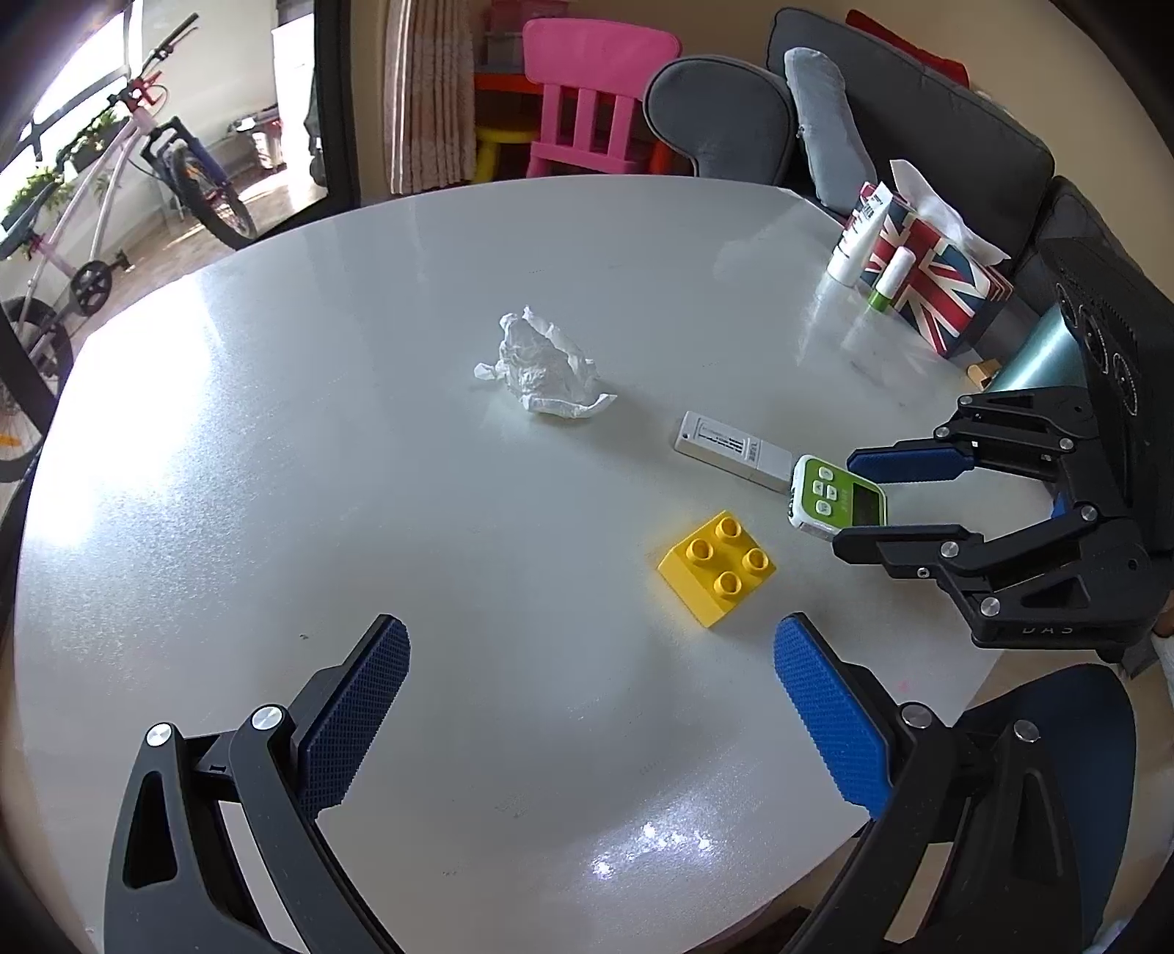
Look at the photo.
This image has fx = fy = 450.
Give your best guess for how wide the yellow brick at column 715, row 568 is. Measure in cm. 3.6
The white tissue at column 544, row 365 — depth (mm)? 187
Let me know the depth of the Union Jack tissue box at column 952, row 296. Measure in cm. 27.5
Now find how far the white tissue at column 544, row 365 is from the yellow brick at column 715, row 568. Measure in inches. 4.3
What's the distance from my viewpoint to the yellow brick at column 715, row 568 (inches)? 6.2
